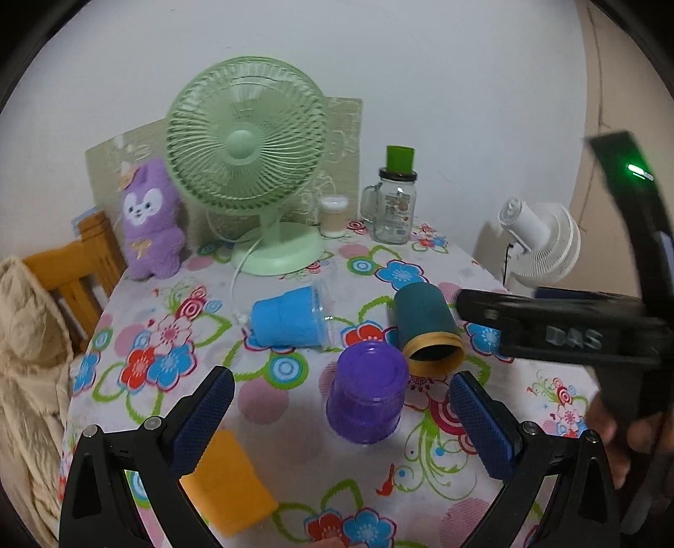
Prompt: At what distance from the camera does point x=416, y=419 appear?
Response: about 22.2 cm

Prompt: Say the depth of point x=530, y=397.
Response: about 22.4 cm

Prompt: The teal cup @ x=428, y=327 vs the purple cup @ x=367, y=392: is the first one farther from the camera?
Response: yes

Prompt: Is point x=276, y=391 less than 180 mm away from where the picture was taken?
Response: no

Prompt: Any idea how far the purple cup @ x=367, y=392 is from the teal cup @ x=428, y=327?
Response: about 10.9 cm

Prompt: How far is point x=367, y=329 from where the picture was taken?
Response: about 31.8 cm

